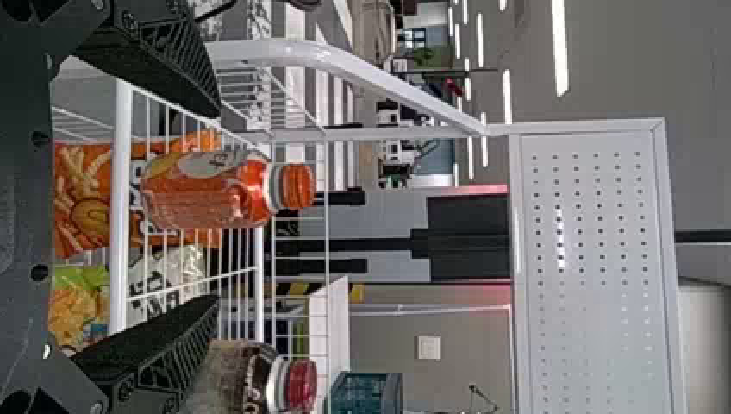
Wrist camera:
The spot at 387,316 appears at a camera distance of 2127 millimeters.
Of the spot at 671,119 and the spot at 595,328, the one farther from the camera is the spot at 671,119.
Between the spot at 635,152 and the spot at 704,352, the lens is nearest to the spot at 635,152.
